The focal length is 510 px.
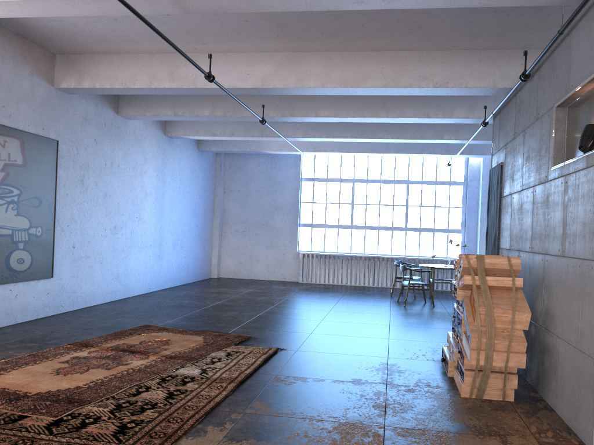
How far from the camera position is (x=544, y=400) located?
4.69 meters

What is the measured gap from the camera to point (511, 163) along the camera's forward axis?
6.51 meters

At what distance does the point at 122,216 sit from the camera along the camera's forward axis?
9862 millimetres

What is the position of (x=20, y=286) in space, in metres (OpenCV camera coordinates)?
(-4.20, 0.74, 7.23)

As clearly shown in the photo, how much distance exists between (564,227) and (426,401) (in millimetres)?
1917

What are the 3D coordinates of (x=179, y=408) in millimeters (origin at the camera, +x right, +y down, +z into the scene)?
(-1096, 1381, 4047)

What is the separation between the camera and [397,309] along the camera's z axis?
10095 millimetres

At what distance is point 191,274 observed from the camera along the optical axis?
13342 millimetres

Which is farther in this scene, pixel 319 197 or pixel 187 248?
pixel 319 197

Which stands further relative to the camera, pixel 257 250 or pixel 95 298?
pixel 257 250

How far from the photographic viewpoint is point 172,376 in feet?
16.1

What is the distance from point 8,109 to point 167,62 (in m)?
2.21

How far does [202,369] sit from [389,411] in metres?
1.99

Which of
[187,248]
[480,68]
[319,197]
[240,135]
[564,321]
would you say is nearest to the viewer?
[564,321]

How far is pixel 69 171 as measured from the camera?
8218mm

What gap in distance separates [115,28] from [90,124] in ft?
8.39

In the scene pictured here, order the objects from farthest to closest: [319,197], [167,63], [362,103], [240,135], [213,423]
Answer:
1. [319,197]
2. [240,135]
3. [362,103]
4. [167,63]
5. [213,423]

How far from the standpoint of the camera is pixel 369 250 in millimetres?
14523

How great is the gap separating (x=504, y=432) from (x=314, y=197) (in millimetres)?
11284

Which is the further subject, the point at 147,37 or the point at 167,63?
the point at 167,63

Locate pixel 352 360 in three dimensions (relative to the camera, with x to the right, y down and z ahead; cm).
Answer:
(39, 145, 587)

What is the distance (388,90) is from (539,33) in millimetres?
1980

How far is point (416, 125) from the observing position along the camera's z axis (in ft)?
35.2
